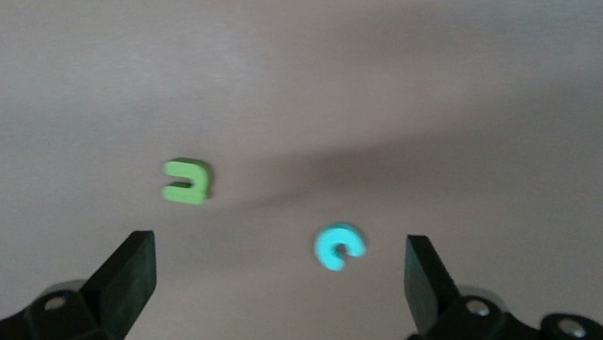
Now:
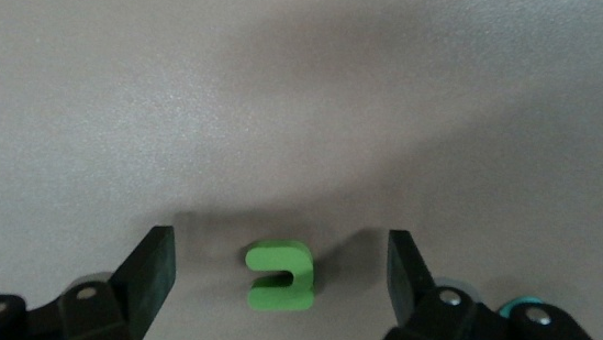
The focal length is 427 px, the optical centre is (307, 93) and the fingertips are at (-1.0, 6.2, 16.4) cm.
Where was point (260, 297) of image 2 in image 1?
[171, 192]
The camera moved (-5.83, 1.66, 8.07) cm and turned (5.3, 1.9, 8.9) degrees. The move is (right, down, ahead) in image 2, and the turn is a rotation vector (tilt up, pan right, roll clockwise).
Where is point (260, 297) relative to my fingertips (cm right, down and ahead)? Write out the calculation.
Match in image 1: (171, 192)
Lens distortion: small
With the camera's turn undone = (171, 192) rotated by (-5.3, -1.9, -8.9) degrees = (172, 258)
Shift in x = 172 - 260 = -88 px
Pixels from centre = 172 - 307 = -135 px
Depth = (focal length * move right - pixels from centre * move ahead) / shift = (427 * (-5.83) - (-135) * 8.07) / (-88) = (-2489.41 - (-1089.45)) / (-88) = -1399.96 / (-88) = 15.9 cm
Right of the camera = (x - centre x) * depth / focal length = (260 - 307) * 15.9 / 427 = -1.8 cm
Down from the camera = (y - centre y) * depth / focal length = (297 - 93) * 15.9 / 427 = 7.6 cm
Offset = (right, down, depth) - fingertips = (-1.8, 7.6, 15.9) - (-1.0, 6.2, 16.4) = (-0.8, 1.4, -0.5) cm
Between the fingers? maybe
